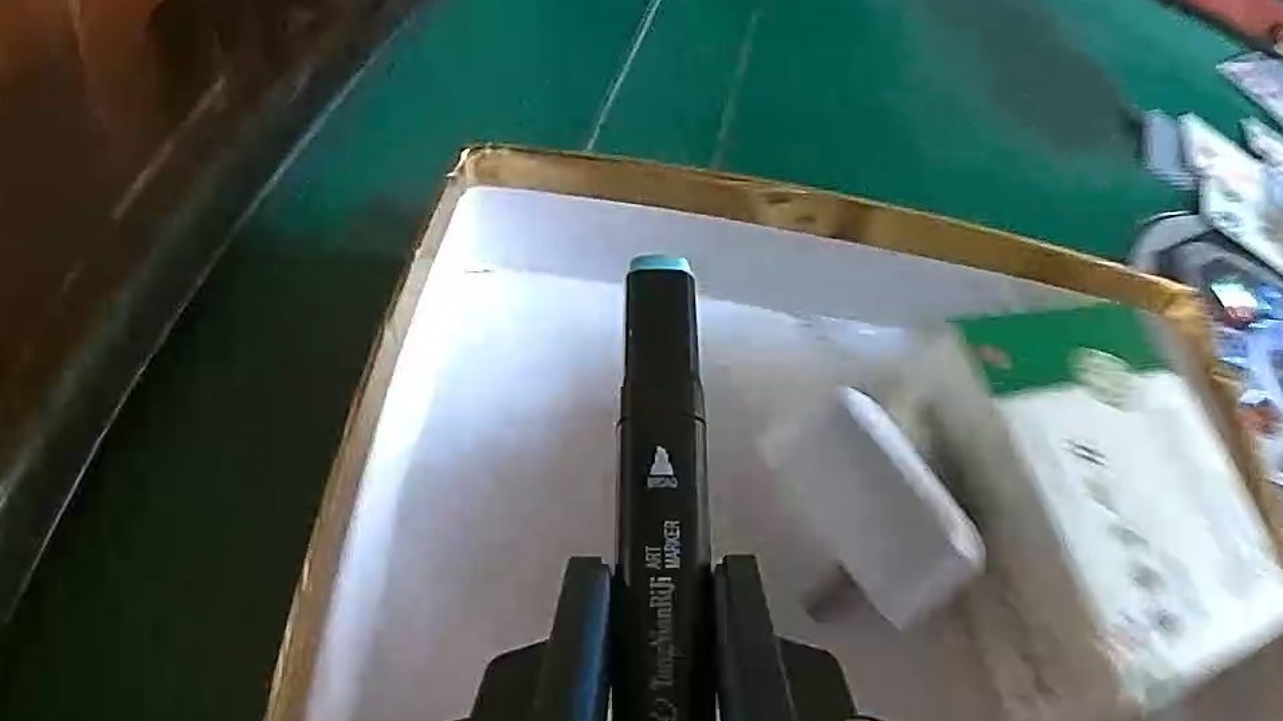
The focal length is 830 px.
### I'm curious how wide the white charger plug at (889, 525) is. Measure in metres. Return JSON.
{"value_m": 0.029}

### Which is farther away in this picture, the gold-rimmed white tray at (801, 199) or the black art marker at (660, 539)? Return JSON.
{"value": "gold-rimmed white tray"}

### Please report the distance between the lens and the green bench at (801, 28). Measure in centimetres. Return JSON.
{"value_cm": 35.8}

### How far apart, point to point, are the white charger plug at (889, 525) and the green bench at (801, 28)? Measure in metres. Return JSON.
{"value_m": 0.274}

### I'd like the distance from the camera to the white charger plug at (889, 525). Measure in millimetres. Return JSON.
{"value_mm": 161}

